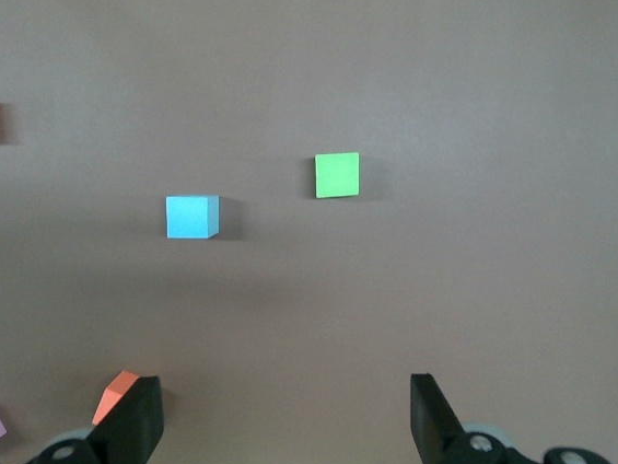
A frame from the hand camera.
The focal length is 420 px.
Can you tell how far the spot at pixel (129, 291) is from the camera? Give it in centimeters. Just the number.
69
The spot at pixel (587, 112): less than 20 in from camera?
no
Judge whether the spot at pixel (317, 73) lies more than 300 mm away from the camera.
yes
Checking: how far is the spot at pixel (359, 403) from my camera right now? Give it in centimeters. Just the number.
70
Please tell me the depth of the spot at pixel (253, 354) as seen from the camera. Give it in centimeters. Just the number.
69
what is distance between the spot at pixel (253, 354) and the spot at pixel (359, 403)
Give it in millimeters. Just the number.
192
